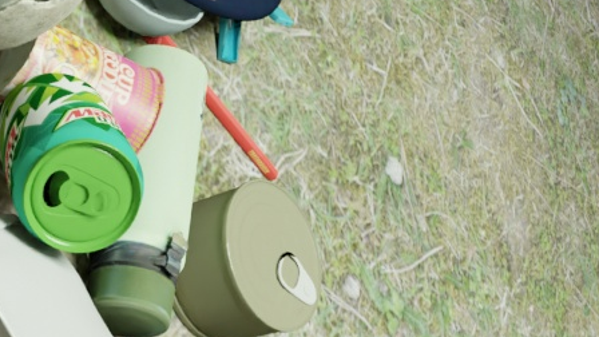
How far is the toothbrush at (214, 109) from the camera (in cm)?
110.1
